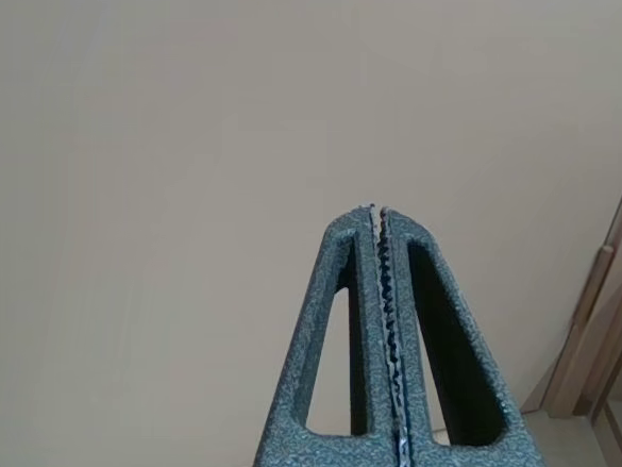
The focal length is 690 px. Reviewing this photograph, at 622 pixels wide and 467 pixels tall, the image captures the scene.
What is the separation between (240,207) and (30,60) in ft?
0.76

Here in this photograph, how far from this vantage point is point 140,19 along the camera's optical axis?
0.56 metres

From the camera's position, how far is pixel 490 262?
81.4 cm

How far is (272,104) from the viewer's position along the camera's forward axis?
632 millimetres

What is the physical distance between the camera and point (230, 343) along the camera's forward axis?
780 mm

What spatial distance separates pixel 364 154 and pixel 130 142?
0.22 meters

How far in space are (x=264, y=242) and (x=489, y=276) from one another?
0.946 feet

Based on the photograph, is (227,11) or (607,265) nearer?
(227,11)

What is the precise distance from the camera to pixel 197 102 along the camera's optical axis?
615mm

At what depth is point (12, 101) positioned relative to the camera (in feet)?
1.89

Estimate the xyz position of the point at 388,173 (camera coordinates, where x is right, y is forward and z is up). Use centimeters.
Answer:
(8.0, 70.5, 6.0)

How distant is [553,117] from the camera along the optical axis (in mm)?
713

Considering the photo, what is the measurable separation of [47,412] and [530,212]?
0.59 metres

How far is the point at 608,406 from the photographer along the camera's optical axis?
100.5cm

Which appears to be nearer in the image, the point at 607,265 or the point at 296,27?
the point at 296,27

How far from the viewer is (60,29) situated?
555mm

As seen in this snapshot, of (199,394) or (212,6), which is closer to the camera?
(212,6)

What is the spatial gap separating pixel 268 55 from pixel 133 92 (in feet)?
0.39

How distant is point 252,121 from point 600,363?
640 mm

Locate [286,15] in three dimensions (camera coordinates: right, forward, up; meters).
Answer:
(-0.020, 0.590, 0.184)

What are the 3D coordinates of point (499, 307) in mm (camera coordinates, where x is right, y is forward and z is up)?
(238, 865, -94)
